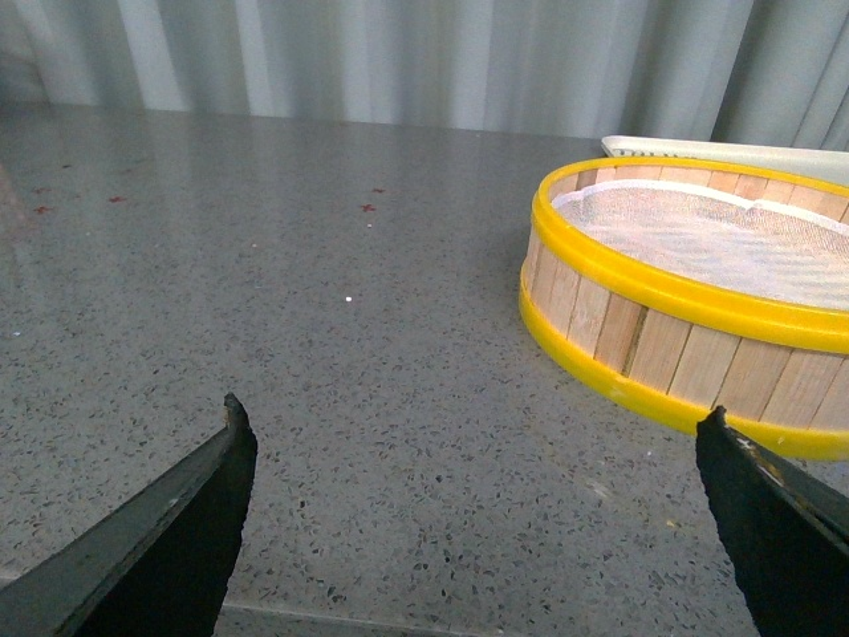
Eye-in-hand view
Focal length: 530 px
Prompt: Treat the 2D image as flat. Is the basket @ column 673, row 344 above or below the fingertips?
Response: In the 2D image, the basket @ column 673, row 344 is above the fingertips.

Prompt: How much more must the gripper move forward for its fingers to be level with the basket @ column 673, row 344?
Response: Still 10.8 centimeters.

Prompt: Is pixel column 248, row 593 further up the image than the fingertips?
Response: No.

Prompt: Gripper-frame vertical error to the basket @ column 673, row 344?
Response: The gripper should go 4.7 centimeters down.

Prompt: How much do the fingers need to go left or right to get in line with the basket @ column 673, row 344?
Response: 9.5 centimeters to the right, roughly.

